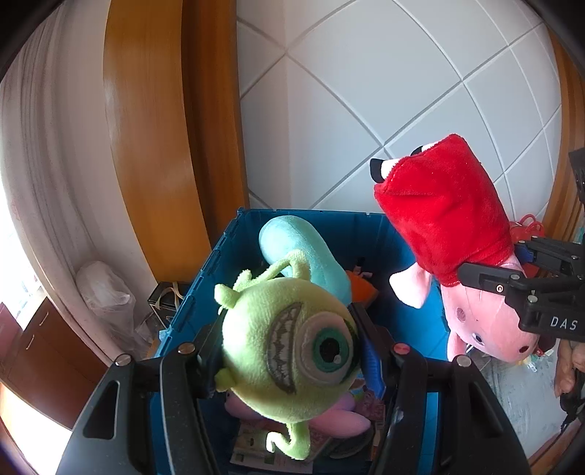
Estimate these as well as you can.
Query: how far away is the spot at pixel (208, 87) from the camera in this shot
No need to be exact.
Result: 45cm
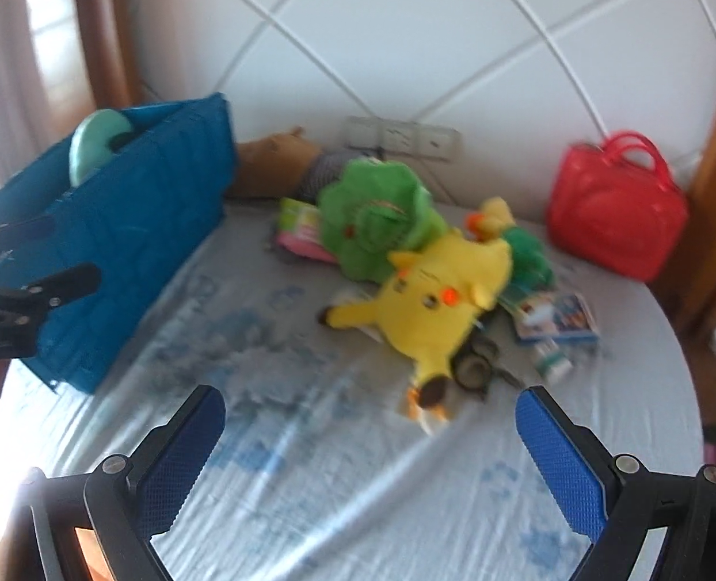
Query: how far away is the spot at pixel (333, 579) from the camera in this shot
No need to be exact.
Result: 32cm
